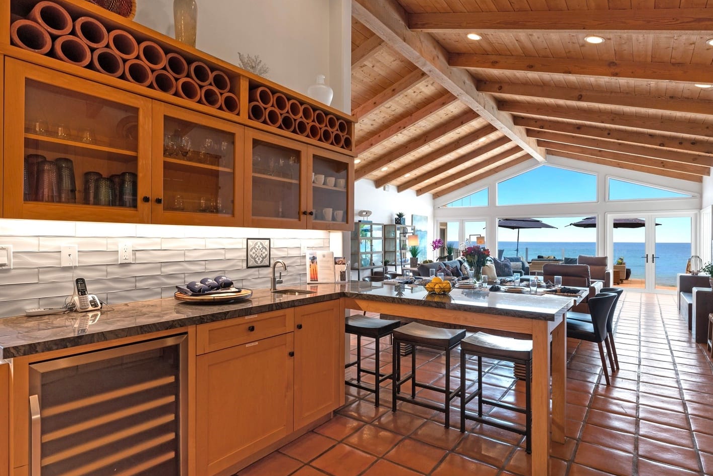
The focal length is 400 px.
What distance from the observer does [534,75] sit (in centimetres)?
545

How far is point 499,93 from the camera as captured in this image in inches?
238

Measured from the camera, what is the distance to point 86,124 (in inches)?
70.1

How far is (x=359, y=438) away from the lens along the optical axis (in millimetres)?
2469

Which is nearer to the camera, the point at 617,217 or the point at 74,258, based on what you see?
the point at 74,258

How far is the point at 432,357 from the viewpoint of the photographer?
4134 mm

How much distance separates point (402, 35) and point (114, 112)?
10.6 ft

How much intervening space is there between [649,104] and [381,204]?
626cm

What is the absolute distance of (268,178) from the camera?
261cm

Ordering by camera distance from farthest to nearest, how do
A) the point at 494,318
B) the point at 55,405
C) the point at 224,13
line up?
the point at 224,13
the point at 494,318
the point at 55,405

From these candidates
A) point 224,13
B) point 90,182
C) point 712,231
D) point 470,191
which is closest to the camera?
point 90,182

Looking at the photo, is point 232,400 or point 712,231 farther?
point 712,231

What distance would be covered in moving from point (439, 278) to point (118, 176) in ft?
6.43

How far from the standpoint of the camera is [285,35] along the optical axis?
322 cm

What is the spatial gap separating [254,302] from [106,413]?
88cm

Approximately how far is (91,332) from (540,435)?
2108 millimetres

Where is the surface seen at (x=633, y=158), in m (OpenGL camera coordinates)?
(5.97, 1.71, -8.68)

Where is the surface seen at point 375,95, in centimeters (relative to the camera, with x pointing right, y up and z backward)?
(29, 221, -621)

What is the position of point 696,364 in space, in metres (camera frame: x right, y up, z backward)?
(3.40, -1.26, -3.98)

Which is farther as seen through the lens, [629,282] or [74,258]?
[629,282]

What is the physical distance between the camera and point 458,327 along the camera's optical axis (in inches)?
191

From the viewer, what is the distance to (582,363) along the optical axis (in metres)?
4.11

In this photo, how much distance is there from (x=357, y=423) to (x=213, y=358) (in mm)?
1246
